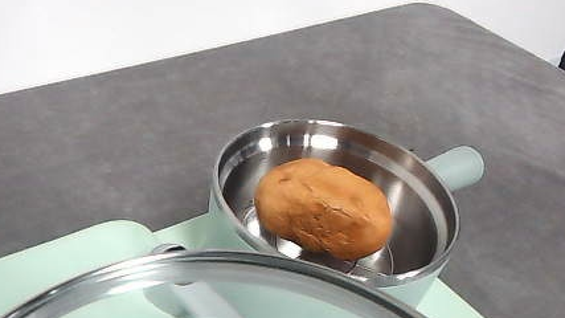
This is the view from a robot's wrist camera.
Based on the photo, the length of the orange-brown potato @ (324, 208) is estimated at 9 centimeters.
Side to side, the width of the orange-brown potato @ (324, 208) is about 6 centimeters.
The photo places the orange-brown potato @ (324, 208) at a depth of 38 centimeters.
